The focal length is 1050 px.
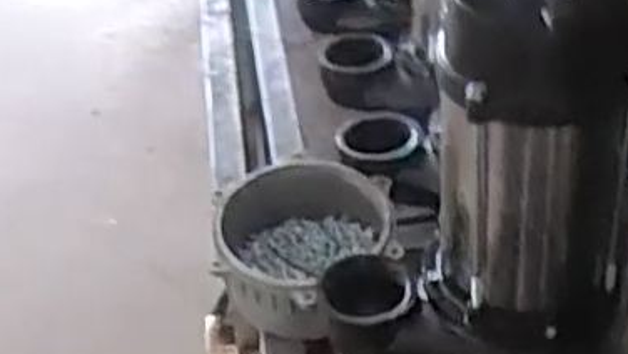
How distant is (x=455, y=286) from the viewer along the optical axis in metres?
0.788

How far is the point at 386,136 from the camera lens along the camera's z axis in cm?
98.0

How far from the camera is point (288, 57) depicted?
136.6 cm

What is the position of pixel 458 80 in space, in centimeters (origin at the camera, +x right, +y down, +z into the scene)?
(8.8, -5.9, 64.5)

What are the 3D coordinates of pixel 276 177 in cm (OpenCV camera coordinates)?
(-3.4, 0.1, 94.7)

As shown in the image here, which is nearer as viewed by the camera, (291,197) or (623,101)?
(623,101)

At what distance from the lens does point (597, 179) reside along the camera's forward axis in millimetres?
671

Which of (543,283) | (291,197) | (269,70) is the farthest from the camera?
(269,70)

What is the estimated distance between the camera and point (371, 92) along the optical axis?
107.6 cm

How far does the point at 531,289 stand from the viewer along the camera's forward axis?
28.71 inches

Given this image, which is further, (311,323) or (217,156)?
(217,156)

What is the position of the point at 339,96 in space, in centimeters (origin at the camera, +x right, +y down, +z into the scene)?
(2.7, -8.4, 109.4)

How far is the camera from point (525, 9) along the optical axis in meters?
0.655

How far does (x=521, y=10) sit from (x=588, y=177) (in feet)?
0.374

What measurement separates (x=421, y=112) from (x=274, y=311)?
0.895 ft

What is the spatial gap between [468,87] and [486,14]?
0.187 ft

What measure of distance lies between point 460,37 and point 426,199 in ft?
1.062

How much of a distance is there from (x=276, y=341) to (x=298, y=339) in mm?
24

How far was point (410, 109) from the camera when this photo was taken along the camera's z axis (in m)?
1.032

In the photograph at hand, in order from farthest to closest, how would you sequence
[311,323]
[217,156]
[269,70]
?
[269,70], [217,156], [311,323]

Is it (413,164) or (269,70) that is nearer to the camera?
(413,164)

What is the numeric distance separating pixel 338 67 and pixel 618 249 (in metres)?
0.441

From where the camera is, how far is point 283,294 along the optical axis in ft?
2.766
